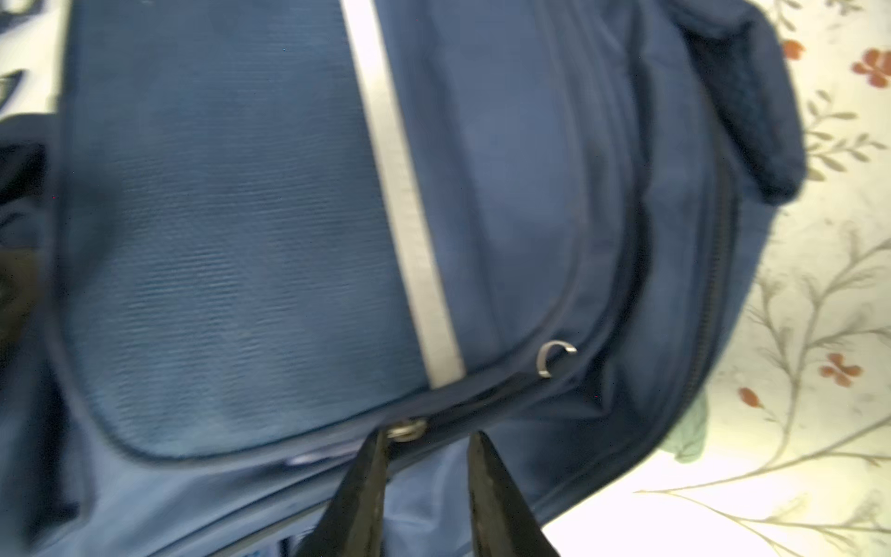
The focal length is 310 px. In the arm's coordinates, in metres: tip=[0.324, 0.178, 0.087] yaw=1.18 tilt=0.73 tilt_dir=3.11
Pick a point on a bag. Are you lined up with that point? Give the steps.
Bag: at (323, 202)
Spot straight below the gripper: (429, 446)
Offset right in the image ~ -0.026 m
Offset up in the image ~ 0.069 m
Image right, in the arm's axes = (cos(yaw), sin(yaw)) = (cos(1.18), sin(1.18)) = (0.381, 0.925)
Image up, in the arm's axes = (-sin(yaw), cos(yaw)) = (-0.925, 0.381)
Move = offset right * image right + offset up * image up = -0.026 * (0.381, 0.925) + 0.069 * (-0.925, 0.381) = (-0.074, 0.002) m
Goal = tip + move = (0.324, 0.178) + (-0.074, 0.002) = (0.250, 0.180) m
Distance to move = sqrt((-0.074)**2 + 0.002**2) = 0.074 m
Lined up (within 0.02 m)? 0.074 >= 0.02, so no
